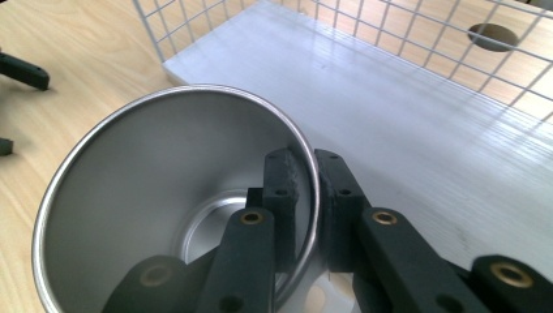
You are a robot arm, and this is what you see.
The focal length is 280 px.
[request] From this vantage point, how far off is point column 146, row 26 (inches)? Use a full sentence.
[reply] From the viewpoint of this photo, point column 146, row 26 is 10.0 in away.
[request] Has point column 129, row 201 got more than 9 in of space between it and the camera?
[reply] No
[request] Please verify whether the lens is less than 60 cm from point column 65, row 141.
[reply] Yes
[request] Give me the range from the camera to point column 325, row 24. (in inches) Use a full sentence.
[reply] Point column 325, row 24 lies at roughly 12.1 in from the camera.
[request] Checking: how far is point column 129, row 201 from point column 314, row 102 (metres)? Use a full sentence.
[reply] Point column 129, row 201 and point column 314, row 102 are 0.165 m apart.
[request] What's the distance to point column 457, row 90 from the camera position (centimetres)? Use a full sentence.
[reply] Point column 457, row 90 lies at roughly 24.5 cm from the camera.
